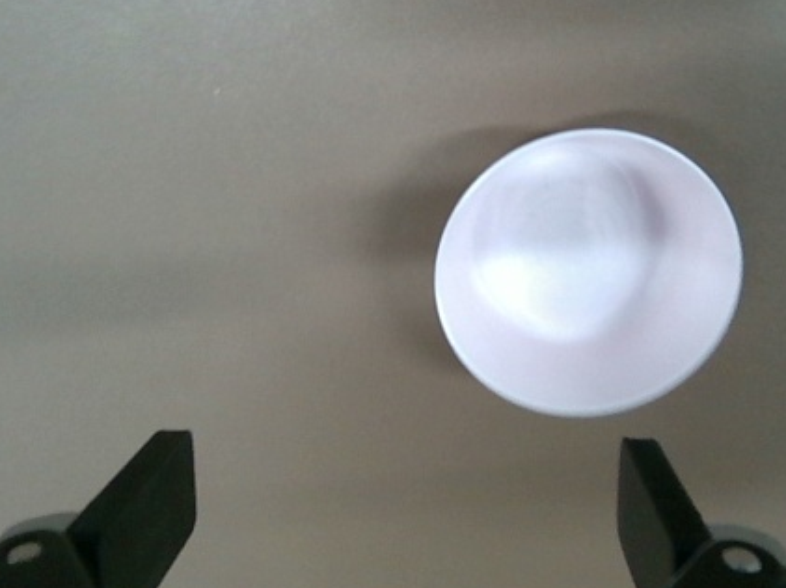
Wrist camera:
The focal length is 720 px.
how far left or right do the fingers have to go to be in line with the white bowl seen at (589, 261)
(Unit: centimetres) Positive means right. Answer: 7.0
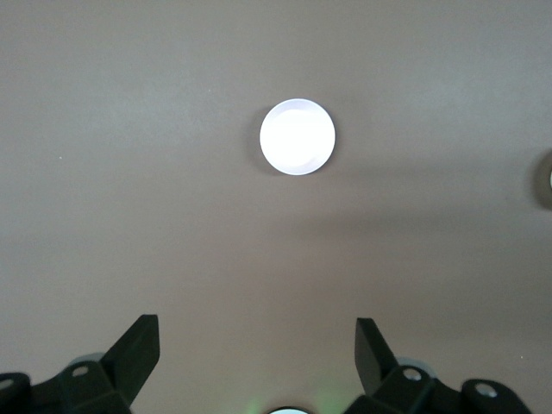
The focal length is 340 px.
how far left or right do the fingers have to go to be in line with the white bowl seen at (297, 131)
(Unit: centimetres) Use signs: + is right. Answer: 4.2
